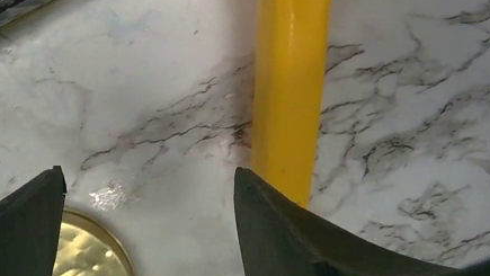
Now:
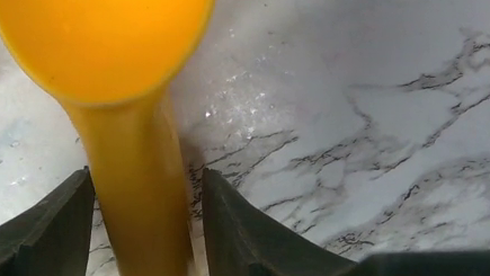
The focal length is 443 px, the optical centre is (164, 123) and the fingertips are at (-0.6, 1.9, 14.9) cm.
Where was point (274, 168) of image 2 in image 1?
[343, 74]
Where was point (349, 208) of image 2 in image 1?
[397, 116]
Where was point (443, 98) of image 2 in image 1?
[476, 33]
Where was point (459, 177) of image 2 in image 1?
[483, 99]
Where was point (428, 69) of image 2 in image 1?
[467, 8]
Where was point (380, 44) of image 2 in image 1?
out of view
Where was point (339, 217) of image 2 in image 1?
[388, 122]
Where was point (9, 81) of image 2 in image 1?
out of view
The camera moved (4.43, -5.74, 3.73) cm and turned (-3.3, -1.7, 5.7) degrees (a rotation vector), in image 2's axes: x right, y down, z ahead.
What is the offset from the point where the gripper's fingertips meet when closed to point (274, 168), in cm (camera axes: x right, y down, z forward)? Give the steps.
Match in image 1: (343, 74)
Lens distortion: small
With the camera's turn undone = (343, 74) rotated by (3.3, 1.7, -5.7) degrees = (353, 29)
Shift in y = 29 - 168 = -139 px
Pixels from centre = 29 - 123 = -94 px
Depth = (focal length * move down - pixels from centre * move ahead) / shift = (443 * (-5.74) - (-94) * 3.73) / (-139) = (-2542.82 - (-350.62)) / (-139) = -2192.2 / (-139) = 15.8 cm
Right of the camera = (x - centre x) * depth / focal length = (274 - 164) * 15.8 / 443 = 3.9 cm
Down from the camera = (y - centre y) * depth / focal length = (168 - 123) * 15.8 / 443 = 1.6 cm
Offset = (right, down, depth) - fingertips = (3.9, 1.6, 15.8) - (-0.6, 1.9, 14.9) = (4.5, -0.3, 0.9) cm
Between the fingers? maybe
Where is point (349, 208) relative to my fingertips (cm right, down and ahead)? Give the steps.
Match in image 1: (397, 116)
Lens distortion: small
With the camera's turn undone = (397, 116) rotated by (3.3, 1.7, -5.7) degrees = (412, 66)
Shift in y = 66 - 208 = -142 px
Pixels from centre = 66 - 123 = -57 px
Depth = (focal length * move down - pixels from centre * move ahead) / shift = (443 * (-5.74) - (-57) * 3.73) / (-142) = (-2542.82 - (-212.61)) / (-142) = -2330.21 / (-142) = 16.4 cm
Right of the camera = (x - centre x) * depth / focal length = (349 - 164) * 16.4 / 443 = 6.8 cm
Down from the camera = (y - centre y) * depth / focal length = (208 - 123) * 16.4 / 443 = 3.1 cm
Offset = (right, down, depth) - fingertips = (6.8, 3.1, 16.4) - (-0.6, 1.9, 14.9) = (7.4, 1.2, 1.5) cm
Between the fingers? no
